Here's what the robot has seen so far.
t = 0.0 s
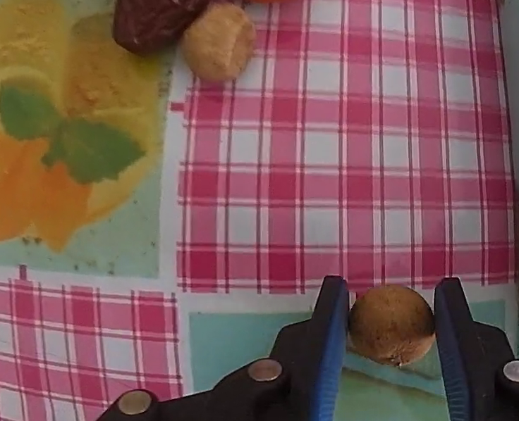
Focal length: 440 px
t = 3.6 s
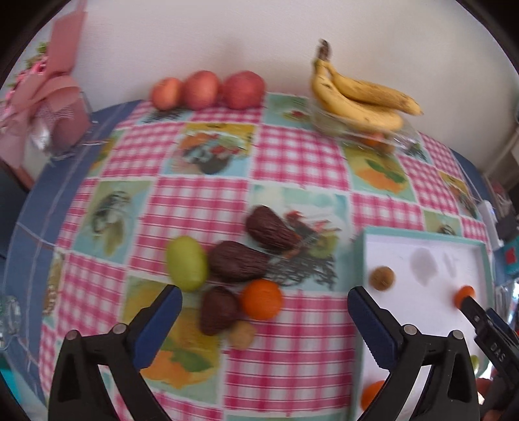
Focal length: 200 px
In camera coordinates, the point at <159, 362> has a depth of 13.9 centimetres.
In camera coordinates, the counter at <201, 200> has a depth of 21.5 centimetres.
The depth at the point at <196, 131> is 26.6 centimetres.
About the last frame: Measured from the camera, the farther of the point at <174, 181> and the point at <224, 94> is the point at <224, 94>.
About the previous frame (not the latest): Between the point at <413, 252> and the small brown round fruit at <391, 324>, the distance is 4.0 centimetres.
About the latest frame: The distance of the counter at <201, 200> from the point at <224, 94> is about 20.1 centimetres.
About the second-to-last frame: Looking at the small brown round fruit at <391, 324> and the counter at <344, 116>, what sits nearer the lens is the small brown round fruit.
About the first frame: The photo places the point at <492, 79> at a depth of 14.3 centimetres.
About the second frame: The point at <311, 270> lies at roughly 18.8 centimetres from the camera.
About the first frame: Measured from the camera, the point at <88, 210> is 14.3 centimetres away.
